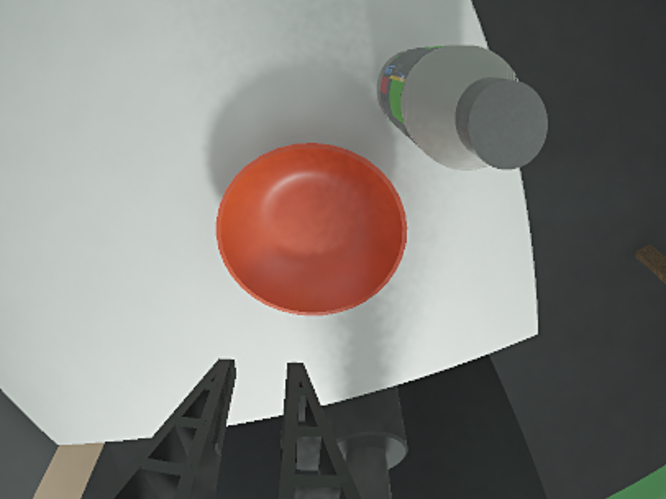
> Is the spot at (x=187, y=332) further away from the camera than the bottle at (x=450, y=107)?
Yes
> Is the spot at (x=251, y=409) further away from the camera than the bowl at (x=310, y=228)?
Yes
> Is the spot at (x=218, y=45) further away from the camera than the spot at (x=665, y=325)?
No
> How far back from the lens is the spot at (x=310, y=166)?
The depth is 231 mm.
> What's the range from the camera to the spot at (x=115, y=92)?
Roughly 208 mm.
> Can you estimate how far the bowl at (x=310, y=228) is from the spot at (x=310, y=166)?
Estimated: 45 mm.
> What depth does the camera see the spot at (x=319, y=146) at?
The camera is 205 mm from the spot at (x=319, y=146).
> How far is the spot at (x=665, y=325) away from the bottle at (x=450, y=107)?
Roughly 2439 mm.
